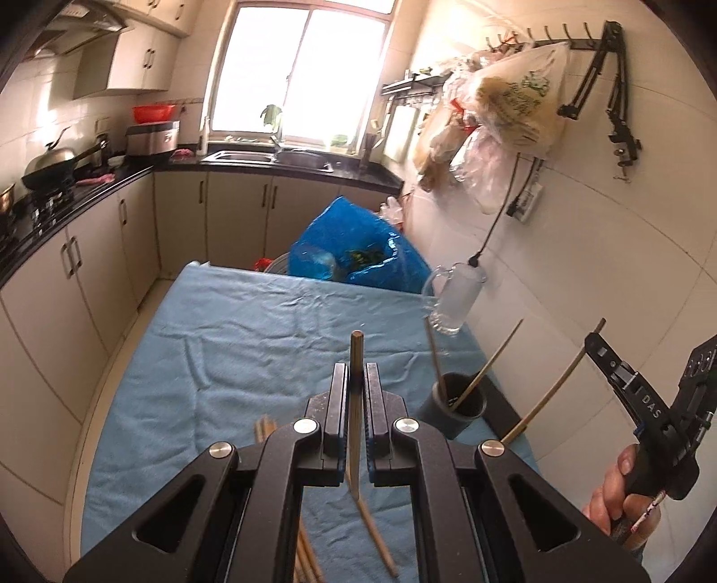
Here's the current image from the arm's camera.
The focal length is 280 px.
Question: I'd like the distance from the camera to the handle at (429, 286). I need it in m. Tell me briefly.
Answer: Somewhere near 0.60 meters.

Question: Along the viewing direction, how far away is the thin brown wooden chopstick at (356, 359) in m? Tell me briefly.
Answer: Approximately 0.13 meters.

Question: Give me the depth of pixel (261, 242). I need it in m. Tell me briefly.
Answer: 1.52 meters.

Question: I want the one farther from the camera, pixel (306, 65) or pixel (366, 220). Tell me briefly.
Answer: I think pixel (306, 65).

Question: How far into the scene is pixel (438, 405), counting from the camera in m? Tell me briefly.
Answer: Its depth is about 0.33 meters.

